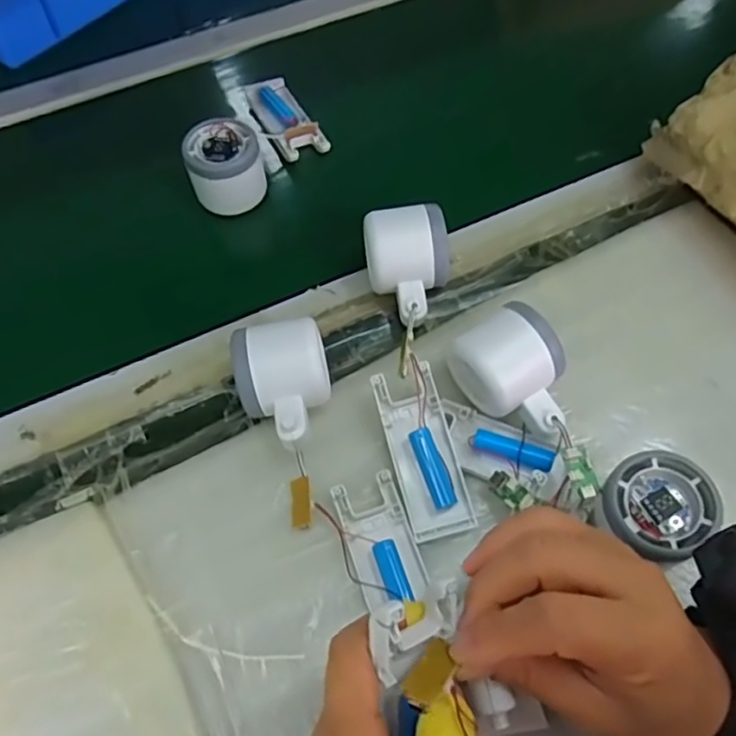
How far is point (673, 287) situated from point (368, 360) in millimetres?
228

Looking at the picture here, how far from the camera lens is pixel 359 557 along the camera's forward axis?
0.368 metres

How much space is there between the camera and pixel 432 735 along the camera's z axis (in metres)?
0.228

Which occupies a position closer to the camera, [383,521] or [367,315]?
[383,521]

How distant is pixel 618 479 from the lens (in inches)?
13.42

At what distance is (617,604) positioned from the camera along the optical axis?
0.232 meters

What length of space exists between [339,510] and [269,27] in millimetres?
523

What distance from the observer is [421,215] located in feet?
1.405

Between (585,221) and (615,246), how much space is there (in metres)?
0.034

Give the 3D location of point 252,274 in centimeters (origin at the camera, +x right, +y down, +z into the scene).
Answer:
(-9.8, -8.0, 53.5)

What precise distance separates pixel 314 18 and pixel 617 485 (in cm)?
57.2

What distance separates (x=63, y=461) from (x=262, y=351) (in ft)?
0.498

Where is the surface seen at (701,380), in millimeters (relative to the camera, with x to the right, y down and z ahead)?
(225, 8, 422)

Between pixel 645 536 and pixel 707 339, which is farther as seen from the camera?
pixel 707 339

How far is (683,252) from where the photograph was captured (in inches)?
18.55

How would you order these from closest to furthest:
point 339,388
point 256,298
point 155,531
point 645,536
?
1. point 645,536
2. point 155,531
3. point 339,388
4. point 256,298

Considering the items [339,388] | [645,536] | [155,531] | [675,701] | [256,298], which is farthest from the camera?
[256,298]

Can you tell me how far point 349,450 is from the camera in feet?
1.315

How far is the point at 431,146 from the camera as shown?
80.0 cm

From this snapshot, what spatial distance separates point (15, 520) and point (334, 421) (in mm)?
206

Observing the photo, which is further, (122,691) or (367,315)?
(367,315)

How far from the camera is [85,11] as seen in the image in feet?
2.056

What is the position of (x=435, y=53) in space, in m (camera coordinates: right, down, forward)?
(0.081, -0.374, 0.746)
